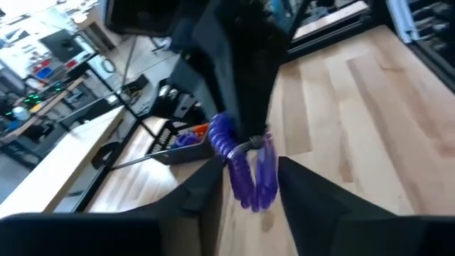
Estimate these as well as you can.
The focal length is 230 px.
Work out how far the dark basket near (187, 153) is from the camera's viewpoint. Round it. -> Around 45 cm
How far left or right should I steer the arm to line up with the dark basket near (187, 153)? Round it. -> Left 9 cm
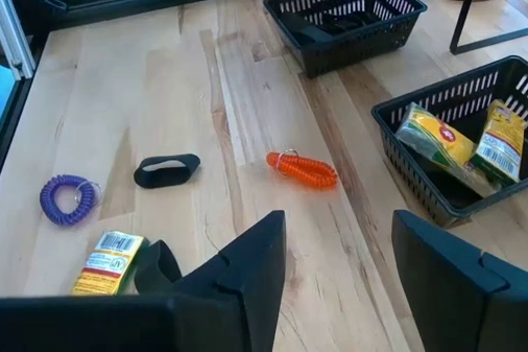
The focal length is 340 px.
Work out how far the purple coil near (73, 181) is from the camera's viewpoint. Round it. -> Around 31 cm
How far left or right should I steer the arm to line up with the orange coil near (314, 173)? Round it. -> Left 1 cm
